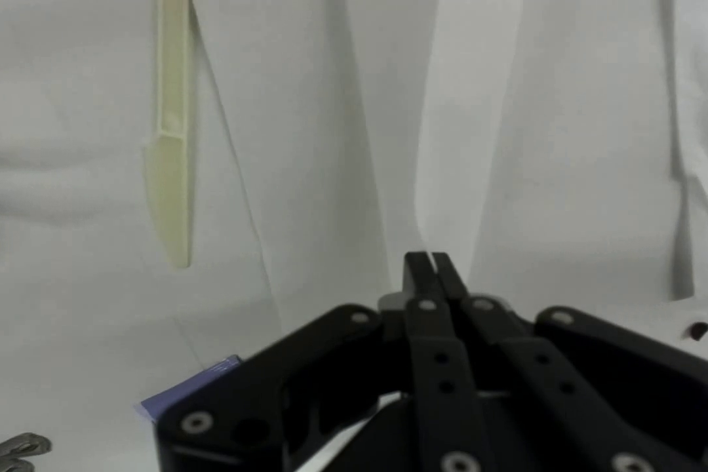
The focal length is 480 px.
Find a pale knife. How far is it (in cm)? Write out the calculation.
Pixel: (172, 164)
Opposite edges: (154, 133), (194, 134)
Size in pixels = √((194 - 154)² + (134 - 133)²) = 40 px
True size ≈ 1.6 cm
Distance from the camera = focal length · true size / size in pixels = 480 · 1.6 / 40 = 19.2 cm
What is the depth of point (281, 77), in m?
0.18
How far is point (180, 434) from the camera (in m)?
0.08
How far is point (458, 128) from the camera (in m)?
0.19
